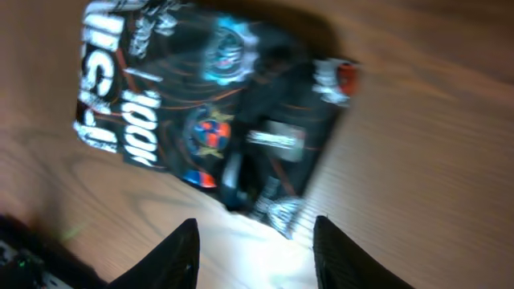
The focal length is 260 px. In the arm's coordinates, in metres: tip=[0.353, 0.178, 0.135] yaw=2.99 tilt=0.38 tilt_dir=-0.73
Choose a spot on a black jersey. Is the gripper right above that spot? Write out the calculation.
Black jersey: at (201, 79)
Spot straight below the gripper: (306, 152)
Error right in the picture ≈ -0.083 m
Error up in the picture ≈ 0.059 m
Picture right, in the arm's axes = (cos(yaw), sin(yaw)) = (cos(2.99), sin(2.99)) = (-0.989, 0.151)
Picture up, in the arm's axes = (-sin(yaw), cos(yaw)) = (-0.151, -0.989)
Move = error right * picture right + error up * picture up = -0.083 * (-0.989, 0.151) + 0.059 * (-0.151, -0.989) = (0.073, -0.071) m
Target = tip + move = (0.353, 0.178) + (0.073, -0.071) = (0.426, 0.107) m
Distance to move = sqrt(0.073^2 + (-0.071)^2) = 0.102 m
Lined up (within 0.02 m)? 0.102 >= 0.02, so no
